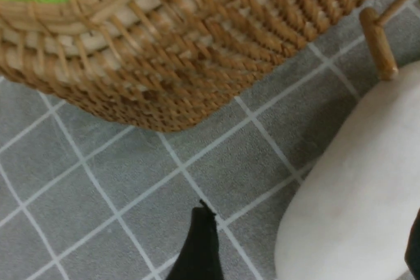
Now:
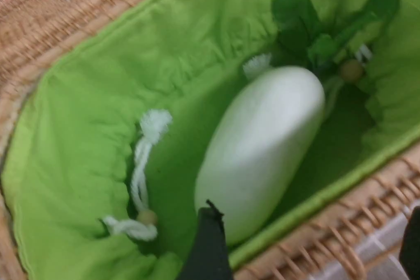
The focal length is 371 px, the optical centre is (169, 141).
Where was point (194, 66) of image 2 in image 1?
out of view
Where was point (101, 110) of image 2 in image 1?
out of view
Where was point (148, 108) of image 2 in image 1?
out of view
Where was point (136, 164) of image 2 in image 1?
out of view
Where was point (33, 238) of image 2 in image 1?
out of view
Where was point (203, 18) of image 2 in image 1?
out of view
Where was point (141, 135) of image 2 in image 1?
out of view
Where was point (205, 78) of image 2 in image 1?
out of view
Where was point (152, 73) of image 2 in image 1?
out of view
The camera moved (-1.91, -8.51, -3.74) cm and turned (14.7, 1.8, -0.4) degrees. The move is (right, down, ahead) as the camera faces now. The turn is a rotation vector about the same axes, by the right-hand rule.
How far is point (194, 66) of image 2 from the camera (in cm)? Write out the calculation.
In image 1: out of view, so can't triangulate
Depth by eye ≈ 25.9 cm
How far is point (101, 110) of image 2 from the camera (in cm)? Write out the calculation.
In image 1: out of view, so can't triangulate
Depth by eye ≈ 23.4 cm
